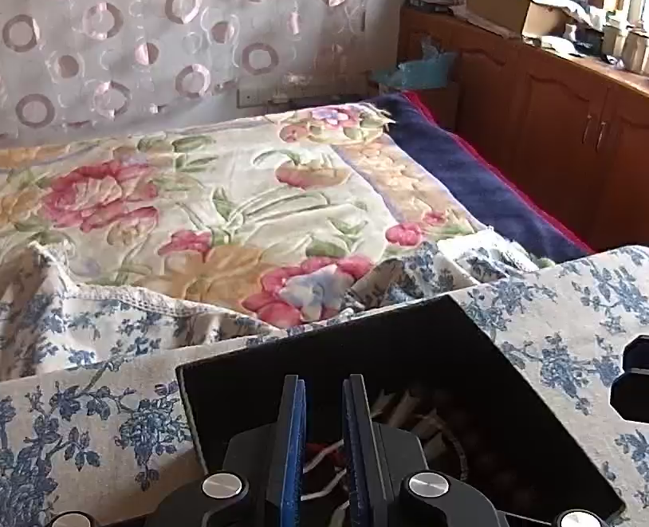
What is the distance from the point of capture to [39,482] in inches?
7.29

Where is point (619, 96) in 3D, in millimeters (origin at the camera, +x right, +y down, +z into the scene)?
(843, -480, 1160)

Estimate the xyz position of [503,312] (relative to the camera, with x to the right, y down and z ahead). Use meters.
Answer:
(0.114, 0.031, 0.298)

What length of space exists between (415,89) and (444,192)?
0.829 metres

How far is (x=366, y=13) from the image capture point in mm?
1928

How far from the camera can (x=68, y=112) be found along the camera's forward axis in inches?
66.29

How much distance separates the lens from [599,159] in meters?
1.292

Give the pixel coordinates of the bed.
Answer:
[182,213]

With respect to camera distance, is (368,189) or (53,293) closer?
(53,293)

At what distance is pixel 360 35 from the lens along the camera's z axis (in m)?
1.960

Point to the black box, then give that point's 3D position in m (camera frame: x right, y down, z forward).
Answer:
[525,396], at (0.081, 0.053, 0.180)

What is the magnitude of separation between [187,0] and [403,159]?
1.152 m

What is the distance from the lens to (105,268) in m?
0.761

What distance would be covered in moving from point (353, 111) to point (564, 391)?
121.1 cm

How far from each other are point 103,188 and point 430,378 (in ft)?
3.107

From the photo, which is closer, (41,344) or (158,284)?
(41,344)

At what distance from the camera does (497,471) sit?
0.619ft

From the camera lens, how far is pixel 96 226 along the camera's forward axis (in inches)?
33.96

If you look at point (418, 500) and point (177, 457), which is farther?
point (177, 457)
